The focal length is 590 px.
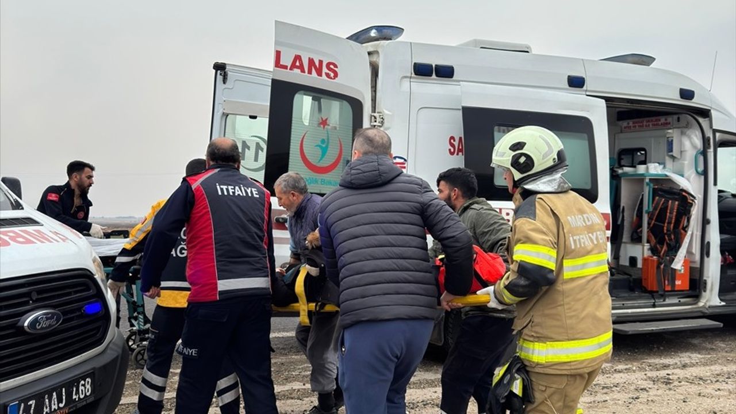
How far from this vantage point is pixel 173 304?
3.64m

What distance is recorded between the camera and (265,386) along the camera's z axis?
11.1 ft

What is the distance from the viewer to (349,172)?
8.94ft

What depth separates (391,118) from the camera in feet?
16.2

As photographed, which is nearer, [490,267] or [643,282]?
[490,267]

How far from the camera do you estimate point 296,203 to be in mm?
4070

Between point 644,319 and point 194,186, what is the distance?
15.8 ft

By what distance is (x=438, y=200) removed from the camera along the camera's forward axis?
2754 mm

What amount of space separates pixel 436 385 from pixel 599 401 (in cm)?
122

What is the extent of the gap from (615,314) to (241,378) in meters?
4.04

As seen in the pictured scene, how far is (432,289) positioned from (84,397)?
5.42 feet

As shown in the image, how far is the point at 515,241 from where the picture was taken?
2.46 metres

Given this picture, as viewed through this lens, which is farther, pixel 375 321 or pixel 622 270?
pixel 622 270

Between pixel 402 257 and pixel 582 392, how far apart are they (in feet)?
3.13

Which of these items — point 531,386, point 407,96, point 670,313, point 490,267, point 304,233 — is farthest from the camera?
point 670,313

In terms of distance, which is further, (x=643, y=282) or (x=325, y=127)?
(x=643, y=282)

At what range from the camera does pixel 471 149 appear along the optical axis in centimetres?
508

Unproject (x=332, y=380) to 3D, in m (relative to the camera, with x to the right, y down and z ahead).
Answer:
(-0.24, 1.15, 3.91)

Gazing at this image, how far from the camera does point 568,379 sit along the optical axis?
96.3 inches

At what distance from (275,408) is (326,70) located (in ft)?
8.27

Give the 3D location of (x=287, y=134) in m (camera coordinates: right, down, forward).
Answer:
(-0.62, -0.55, 4.52)

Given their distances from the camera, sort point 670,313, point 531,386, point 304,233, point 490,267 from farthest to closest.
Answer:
point 670,313 > point 304,233 > point 490,267 > point 531,386

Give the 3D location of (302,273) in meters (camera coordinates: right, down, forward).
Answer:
(-0.40, 0.40, 3.57)
